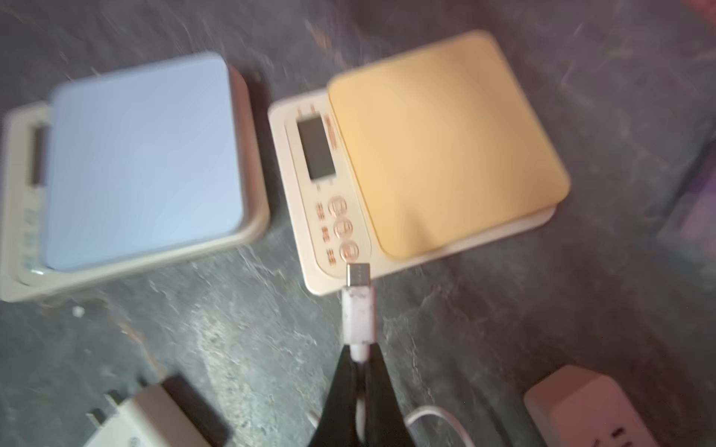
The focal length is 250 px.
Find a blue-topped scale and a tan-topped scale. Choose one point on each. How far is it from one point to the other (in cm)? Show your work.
Blue-topped scale: at (143, 162), depth ≈ 16.9 cm
Tan-topped scale: at (445, 147), depth ≈ 16.6 cm
Gap across the image ≈ 20.2 cm
Depth gap = 16.9 - 16.6 = 0.3 cm
Straight-line distance = √(gap across the image² + depth gap²) = √(20.2² + 0.3²) = 20.2 cm
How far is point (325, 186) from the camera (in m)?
0.18
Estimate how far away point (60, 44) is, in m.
0.23
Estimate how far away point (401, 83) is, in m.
0.18
